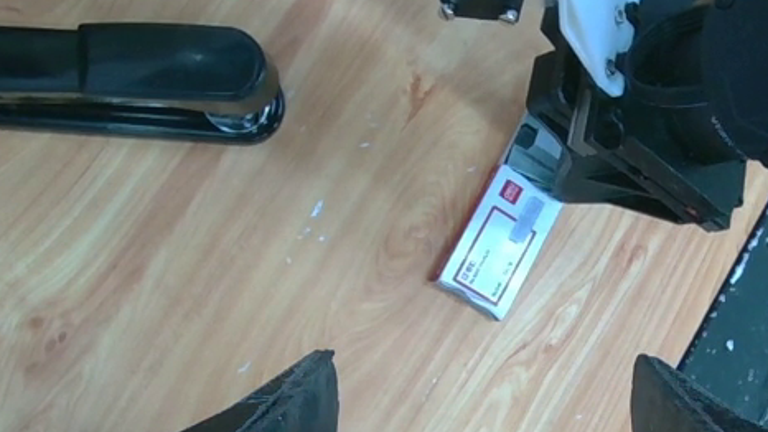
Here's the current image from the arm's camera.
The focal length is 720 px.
how far is the black stapler in front of gripper along the direction its pointing 5.2 inches
The black stapler left of the gripper? yes
